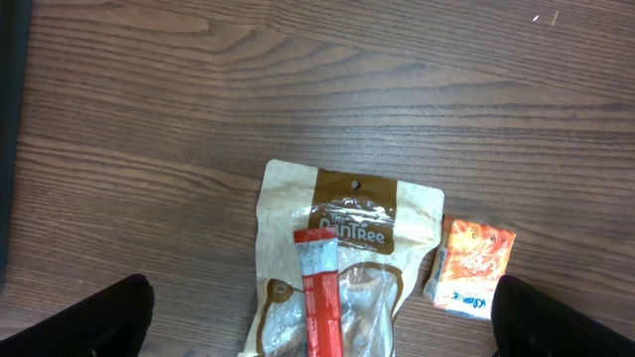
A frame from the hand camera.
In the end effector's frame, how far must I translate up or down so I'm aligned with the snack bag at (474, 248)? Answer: 9.0 centimeters down
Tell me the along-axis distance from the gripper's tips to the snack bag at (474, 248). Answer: About 13.6 centimeters
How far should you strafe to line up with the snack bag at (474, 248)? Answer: 12.6 centimeters to the right
